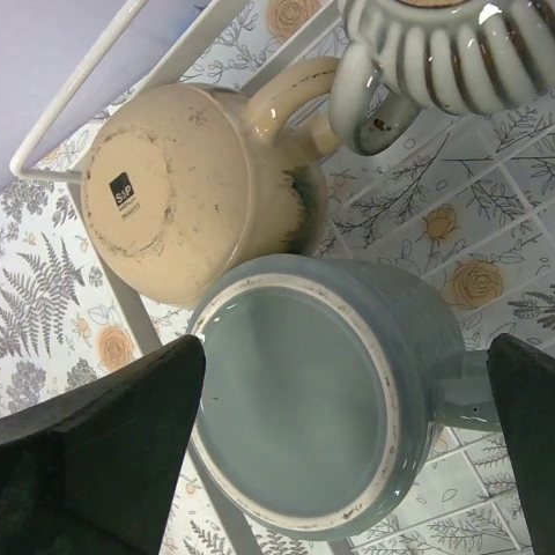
Find the depth of the ribbed grey mug at x=345, y=372. Report lengths in cm.
16.1 cm.
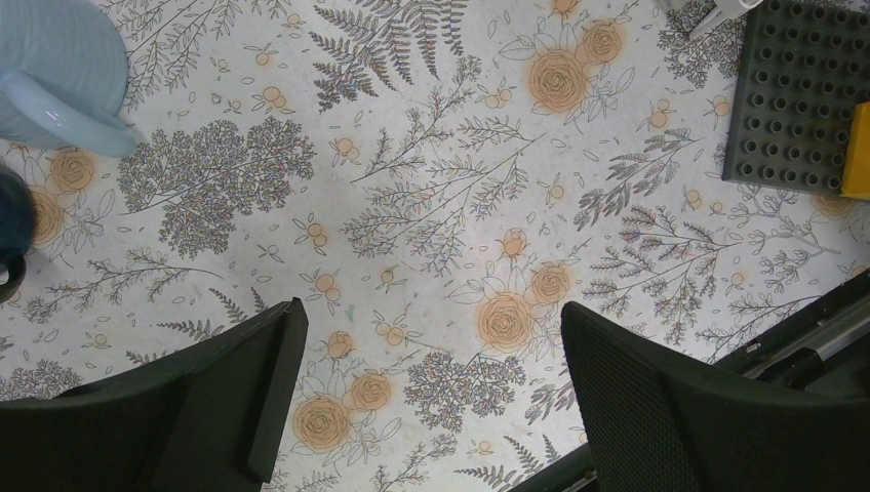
Find the depth of the light blue mug. Report lengths in cm.
23.8 cm.
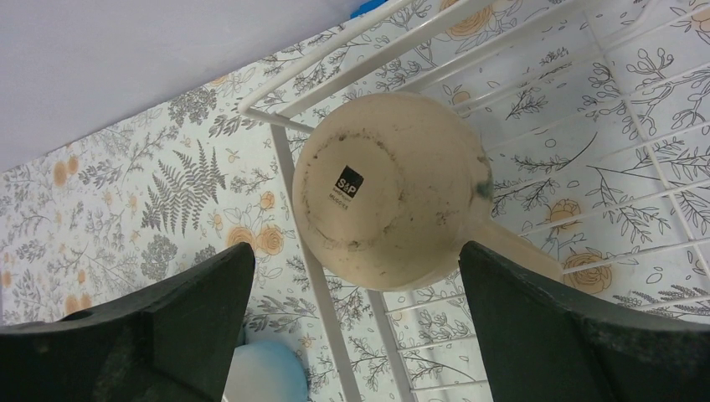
Find the depth of the tan cup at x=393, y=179. Report lengths in cm.
14.7 cm.
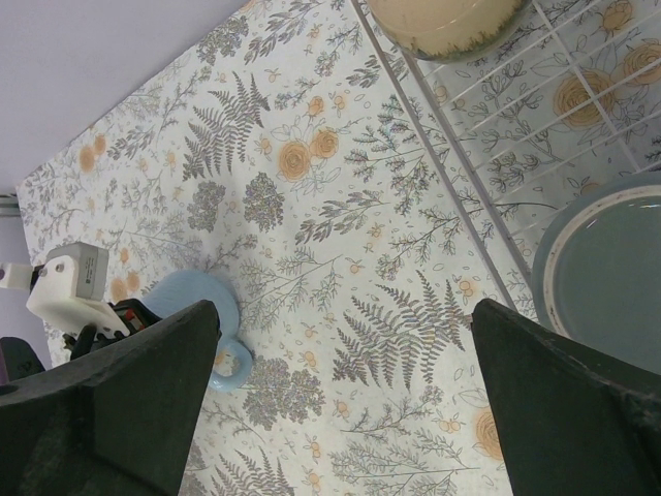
Find the depth of the light blue mug at x=189, y=286. Report lengths in cm.
45.6 cm.
